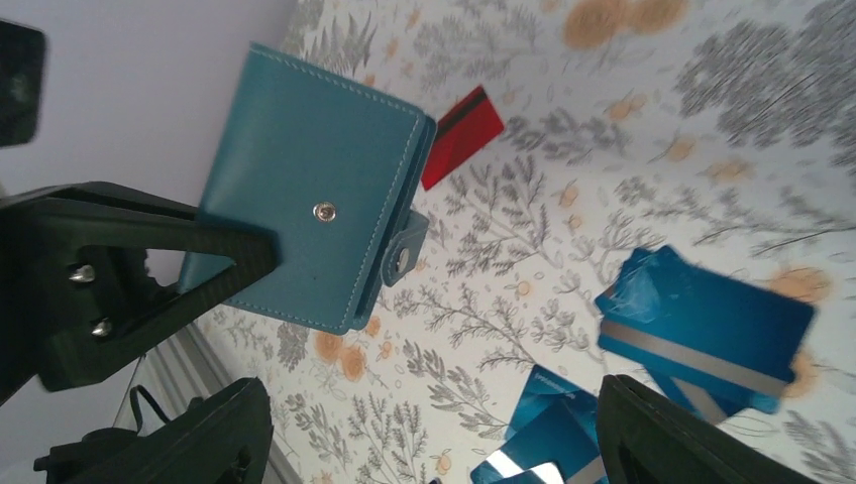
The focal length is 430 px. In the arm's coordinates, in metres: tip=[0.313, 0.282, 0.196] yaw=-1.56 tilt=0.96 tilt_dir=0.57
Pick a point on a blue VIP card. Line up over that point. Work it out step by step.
Blue VIP card: at (548, 387)
Going straight down, the gripper lands at: (651, 395)
Gap right in the picture ~ -0.059 m
Gap up in the picture ~ 0.005 m
Picture right, in the arm's axes = (cos(yaw), sin(yaw)) = (cos(-1.56), sin(-1.56)) = (0.011, -1.000)
Picture up, in the arm's axes = (-sin(yaw), cos(yaw)) = (1.000, 0.011)
Move = gap right * picture right + gap up * picture up = -0.059 * (0.011, -1.000) + 0.005 * (1.000, 0.011) = (0.004, 0.059) m
New position = tip + move = (0.313, 0.282) + (0.004, 0.059) = (0.317, 0.341) m
Length of the move = sqrt(0.004**2 + 0.059**2) = 0.059 m
Lined up before moving (within 0.02 m)? 0.059 >= 0.02, so no
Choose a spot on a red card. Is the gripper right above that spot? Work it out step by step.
Red card: at (470, 126)
Going straight down, the gripper lands at: (651, 395)
Gap right in the picture ~ -0.104 m
Gap up in the picture ~ 0.207 m
Picture right, in the arm's axes = (cos(yaw), sin(yaw)) = (cos(-1.56), sin(-1.56)) = (0.011, -1.000)
Picture up, in the arm's axes = (-sin(yaw), cos(yaw)) = (1.000, 0.011)
Move = gap right * picture right + gap up * picture up = -0.104 * (0.011, -1.000) + 0.207 * (1.000, 0.011) = (0.206, 0.106) m
New position = tip + move = (0.313, 0.282) + (0.206, 0.106) = (0.519, 0.388) m
Length of the move = sqrt(0.206**2 + 0.106**2) = 0.232 m
Lined up (within 0.02 m)? 0.232 >= 0.02, so no
